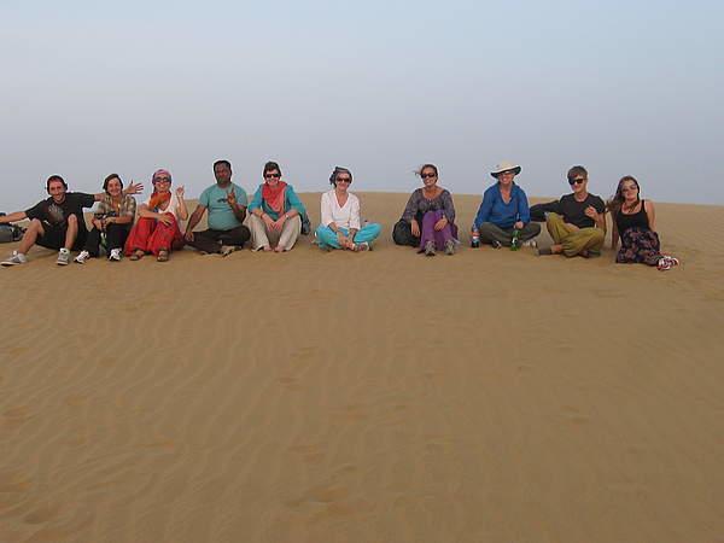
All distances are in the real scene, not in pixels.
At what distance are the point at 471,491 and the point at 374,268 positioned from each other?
17.3 ft

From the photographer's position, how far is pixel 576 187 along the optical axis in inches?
363

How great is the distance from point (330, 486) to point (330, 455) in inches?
15.0

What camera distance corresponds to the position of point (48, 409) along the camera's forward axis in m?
5.01

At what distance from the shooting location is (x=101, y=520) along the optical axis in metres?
3.55

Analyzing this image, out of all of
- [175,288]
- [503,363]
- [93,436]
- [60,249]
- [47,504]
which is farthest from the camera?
[60,249]

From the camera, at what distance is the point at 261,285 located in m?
8.11

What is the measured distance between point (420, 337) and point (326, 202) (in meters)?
3.92

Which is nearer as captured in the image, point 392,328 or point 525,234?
point 392,328

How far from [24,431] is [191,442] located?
1.18 metres

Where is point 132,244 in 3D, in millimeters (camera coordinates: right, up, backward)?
(-3088, 365, -9492)

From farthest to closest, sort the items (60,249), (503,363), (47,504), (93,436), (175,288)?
(60,249) → (175,288) → (503,363) → (93,436) → (47,504)

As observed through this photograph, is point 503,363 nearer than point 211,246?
Yes

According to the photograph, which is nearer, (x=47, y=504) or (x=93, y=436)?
(x=47, y=504)

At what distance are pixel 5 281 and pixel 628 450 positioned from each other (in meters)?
7.56

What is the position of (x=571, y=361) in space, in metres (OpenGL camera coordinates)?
(1.67, -0.72, -5.62)

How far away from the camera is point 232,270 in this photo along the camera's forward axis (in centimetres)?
882

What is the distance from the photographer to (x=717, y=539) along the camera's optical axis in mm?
3242

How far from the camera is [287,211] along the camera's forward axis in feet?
32.5

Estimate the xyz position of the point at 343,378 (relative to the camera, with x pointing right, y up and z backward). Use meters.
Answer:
(-0.14, -0.82, -5.42)

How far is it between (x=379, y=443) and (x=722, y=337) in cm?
358

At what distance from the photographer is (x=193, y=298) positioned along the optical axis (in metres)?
7.70

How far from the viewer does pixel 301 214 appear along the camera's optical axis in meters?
10.1
